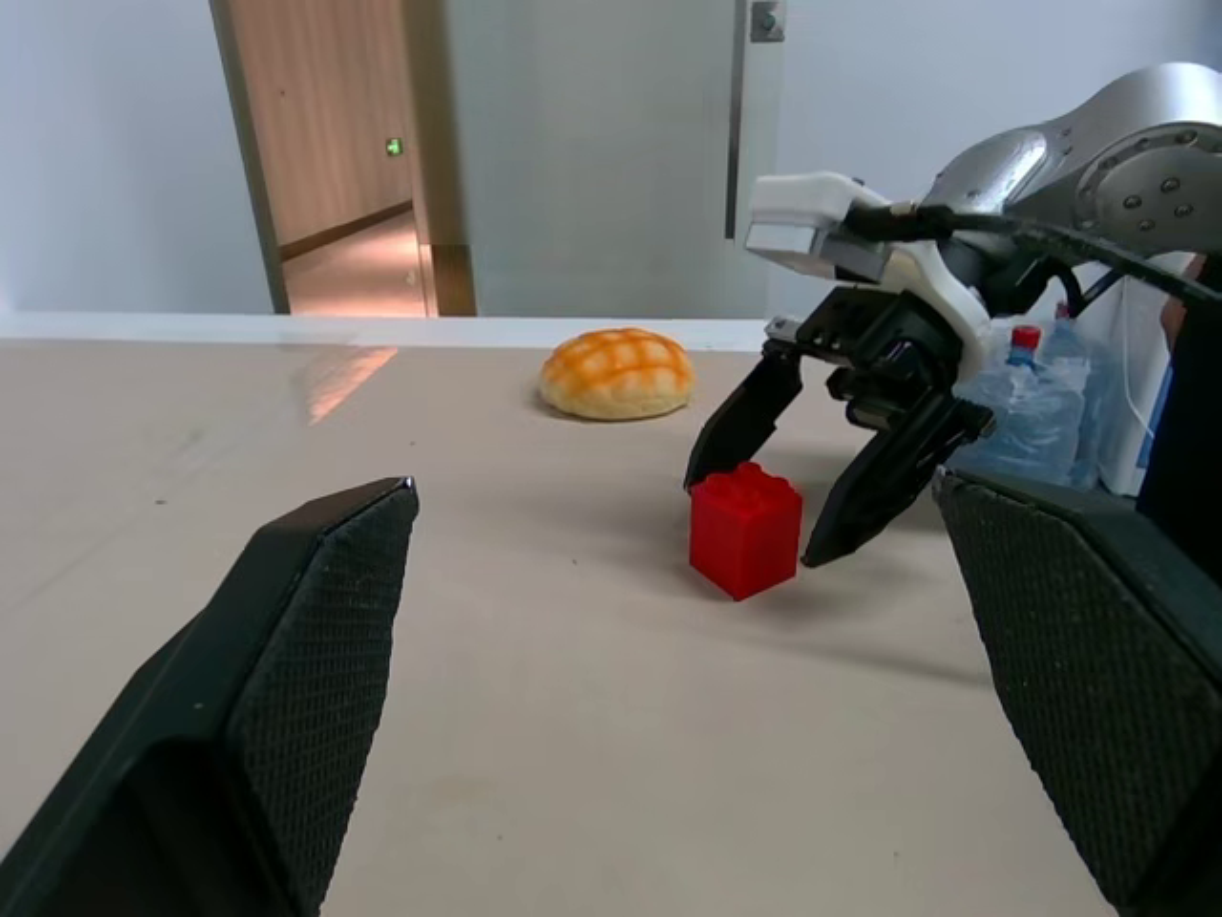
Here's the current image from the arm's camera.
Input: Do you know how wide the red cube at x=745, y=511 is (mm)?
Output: Approximately 41 millimeters.
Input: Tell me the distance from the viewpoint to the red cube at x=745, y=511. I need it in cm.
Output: Approximately 27.2 centimeters.
